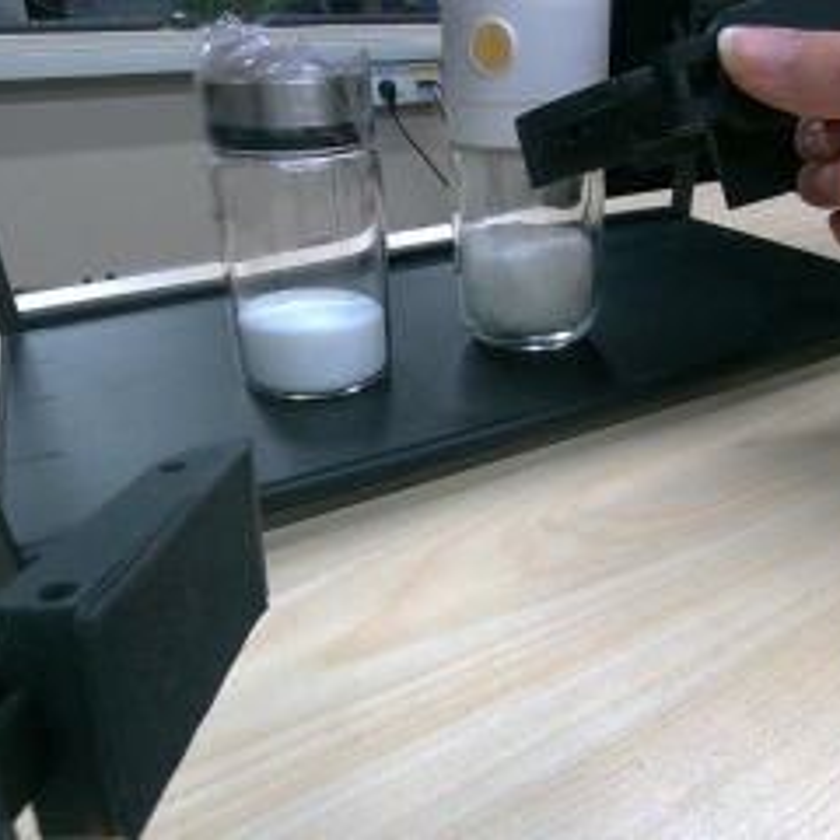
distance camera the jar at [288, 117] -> Somewhere near 22.7cm.
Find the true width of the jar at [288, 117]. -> About 5.4cm.
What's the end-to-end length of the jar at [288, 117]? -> 10.9cm or so.
